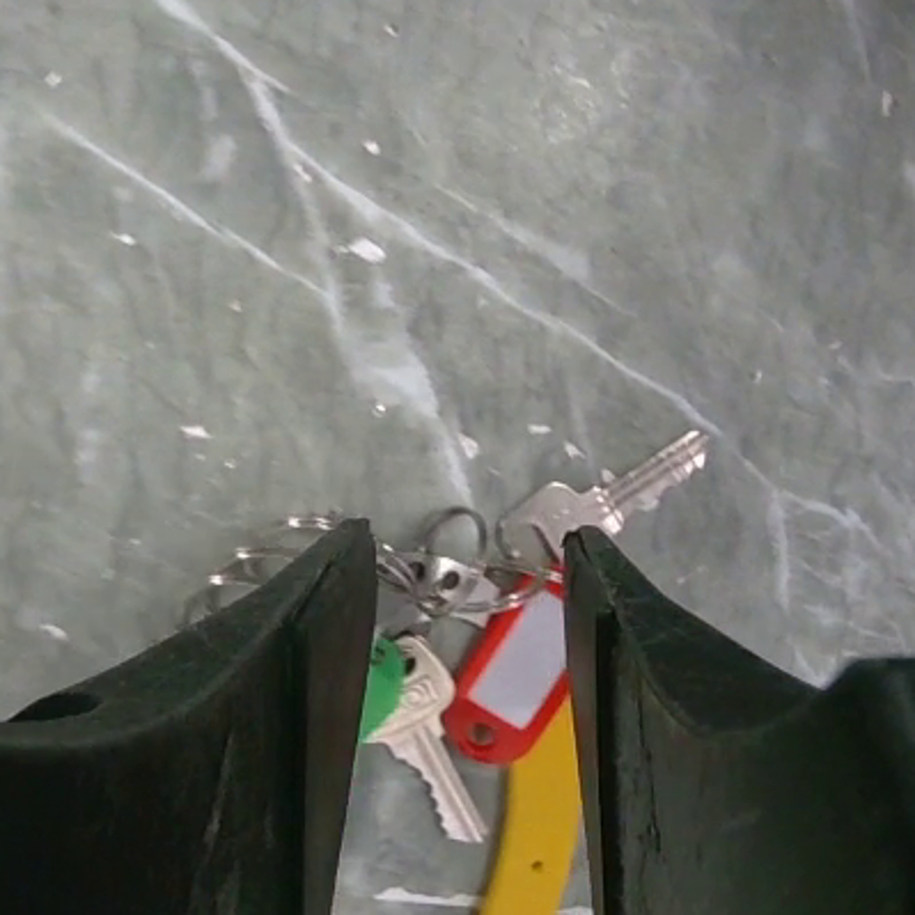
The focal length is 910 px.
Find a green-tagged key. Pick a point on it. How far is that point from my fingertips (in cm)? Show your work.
Where the fingertips would meet: at (484, 533), depth ≈ 14.9 cm
Green-tagged key: at (386, 689), depth ≈ 18.7 cm
Ahead = object depth − fingertip depth = 18.7 − 14.9 = 3.8 cm
Right of the fingertips ≈ -2.1 cm
Down from the fingertips ≈ 3.7 cm
Straight-line distance = √(ahead² + right² + down²) = √(3.8² + (-2.1)² + 3.7²) = 5.7 cm
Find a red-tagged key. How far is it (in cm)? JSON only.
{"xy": [514, 677], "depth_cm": 19.6}
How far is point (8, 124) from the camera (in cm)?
15.9
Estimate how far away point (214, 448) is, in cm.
17.8
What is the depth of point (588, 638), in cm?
10.7
